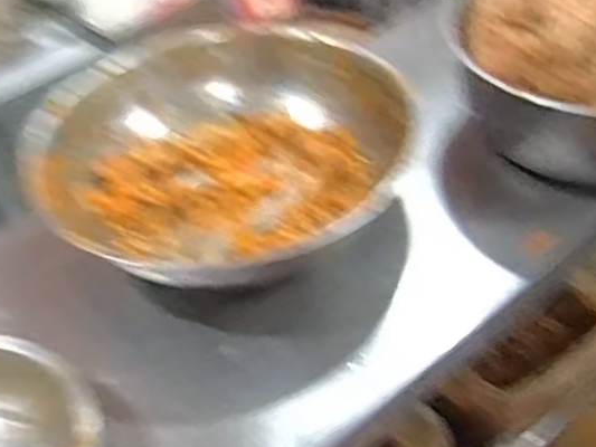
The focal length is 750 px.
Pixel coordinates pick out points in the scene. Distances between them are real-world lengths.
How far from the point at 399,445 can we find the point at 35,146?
0.371 meters

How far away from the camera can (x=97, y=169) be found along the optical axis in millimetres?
545

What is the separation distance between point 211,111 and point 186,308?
190 millimetres

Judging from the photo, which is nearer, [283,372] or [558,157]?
[283,372]

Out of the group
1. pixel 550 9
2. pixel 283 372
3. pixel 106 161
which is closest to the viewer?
pixel 283 372

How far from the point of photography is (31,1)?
1.836 meters

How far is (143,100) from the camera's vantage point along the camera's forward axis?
1.875ft

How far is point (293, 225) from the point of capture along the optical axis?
1.644ft

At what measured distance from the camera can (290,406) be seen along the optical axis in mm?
416

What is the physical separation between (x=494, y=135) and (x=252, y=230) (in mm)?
187

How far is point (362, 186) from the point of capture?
20.34 inches

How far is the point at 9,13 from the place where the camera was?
71.99 inches

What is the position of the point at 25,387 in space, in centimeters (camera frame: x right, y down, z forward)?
(-14.1, 8.5, 39.1)

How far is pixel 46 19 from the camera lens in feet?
5.931

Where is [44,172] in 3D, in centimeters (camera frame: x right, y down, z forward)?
(-16.2, -3.3, 48.2)

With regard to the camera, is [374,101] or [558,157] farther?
[374,101]

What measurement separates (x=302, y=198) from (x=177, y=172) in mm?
98

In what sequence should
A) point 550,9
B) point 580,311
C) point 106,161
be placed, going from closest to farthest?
point 550,9 < point 106,161 < point 580,311

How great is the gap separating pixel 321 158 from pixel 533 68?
0.163 meters

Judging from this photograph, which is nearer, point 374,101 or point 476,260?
point 374,101

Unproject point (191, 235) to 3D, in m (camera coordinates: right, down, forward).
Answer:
(-0.073, 0.008, 0.515)

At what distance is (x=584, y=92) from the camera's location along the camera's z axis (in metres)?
0.473

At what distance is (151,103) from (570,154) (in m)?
0.307
